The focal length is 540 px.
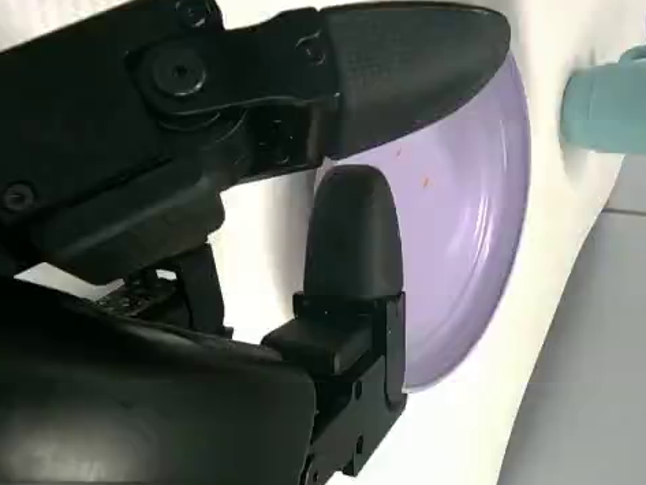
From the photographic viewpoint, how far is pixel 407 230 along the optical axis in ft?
0.788

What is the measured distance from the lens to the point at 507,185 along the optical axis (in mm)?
286

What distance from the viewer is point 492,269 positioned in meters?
0.285

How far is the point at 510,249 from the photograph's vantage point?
286 mm

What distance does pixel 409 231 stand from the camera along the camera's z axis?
0.240 meters
